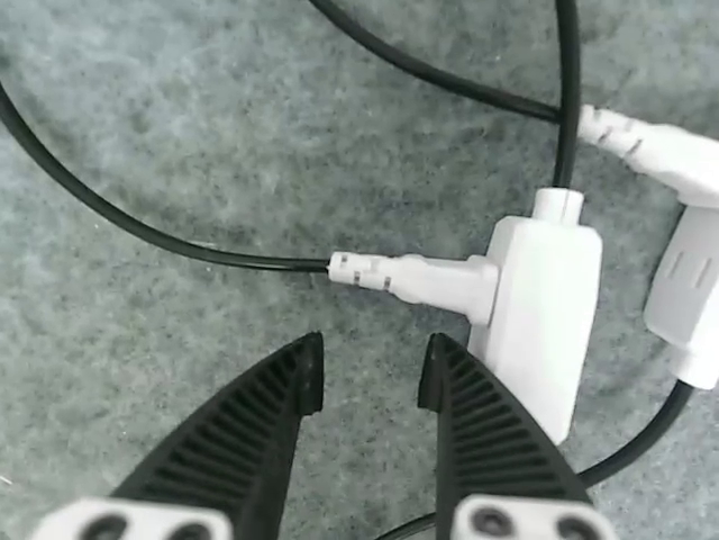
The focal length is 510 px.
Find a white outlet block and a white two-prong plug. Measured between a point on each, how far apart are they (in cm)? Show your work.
White outlet block: at (545, 321), depth ≈ 11.3 cm
White two-prong plug: at (416, 276), depth ≈ 12.0 cm
Gap in the image plane ≈ 2.9 cm
Depth gap = 12.0 - 11.3 = 0.7 cm
Total distance = √(gap in the image plane² + depth gap²) = √(2.9² + 0.7²) = 3.0 cm
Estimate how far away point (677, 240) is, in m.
0.130
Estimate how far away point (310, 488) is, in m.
0.150
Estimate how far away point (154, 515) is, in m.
0.072
